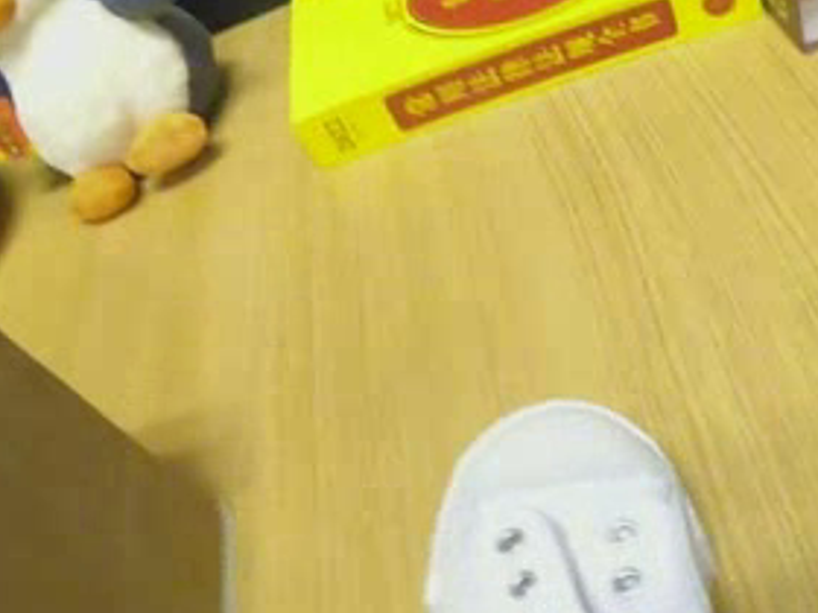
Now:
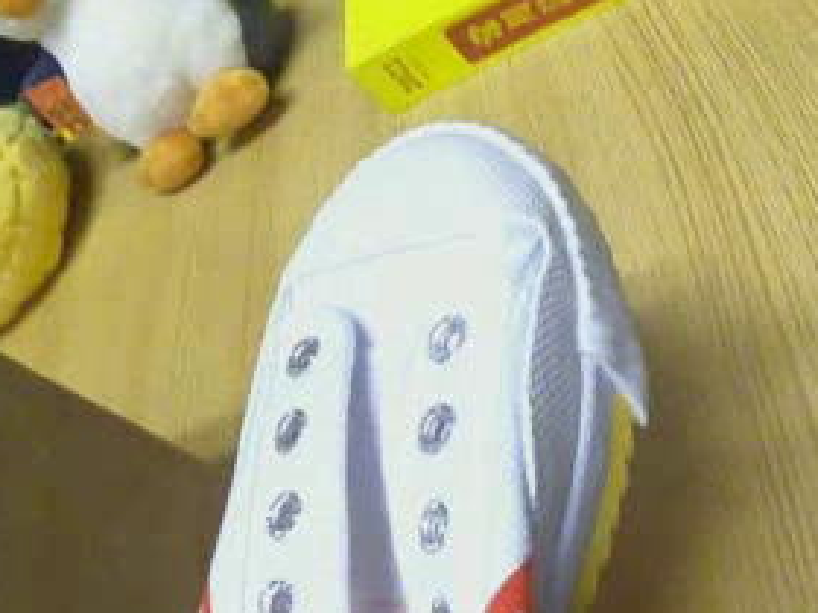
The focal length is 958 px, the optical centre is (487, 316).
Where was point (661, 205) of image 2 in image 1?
[571, 264]
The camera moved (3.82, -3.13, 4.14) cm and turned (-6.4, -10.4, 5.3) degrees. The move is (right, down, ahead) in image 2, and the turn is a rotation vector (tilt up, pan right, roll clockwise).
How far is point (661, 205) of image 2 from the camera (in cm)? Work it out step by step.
In image 1: (571, 264)
Lens distortion: too large to triangulate
Depth by eye: about 34.7 cm
